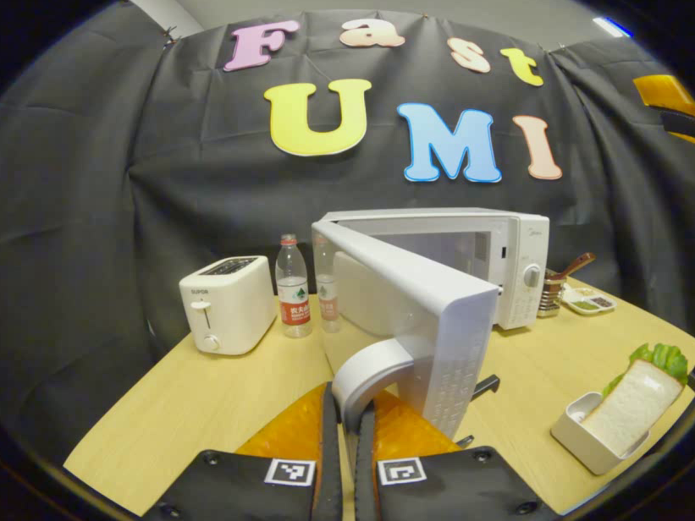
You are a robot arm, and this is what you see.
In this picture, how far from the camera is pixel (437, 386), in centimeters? approximately 10.1cm
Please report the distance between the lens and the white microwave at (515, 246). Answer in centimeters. approximately 43.6cm
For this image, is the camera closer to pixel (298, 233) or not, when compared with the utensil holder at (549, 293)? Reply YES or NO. NO
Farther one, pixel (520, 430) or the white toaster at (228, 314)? the white toaster at (228, 314)
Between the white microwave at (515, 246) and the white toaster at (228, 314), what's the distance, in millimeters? approximately 551mm
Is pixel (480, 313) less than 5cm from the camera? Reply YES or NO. NO
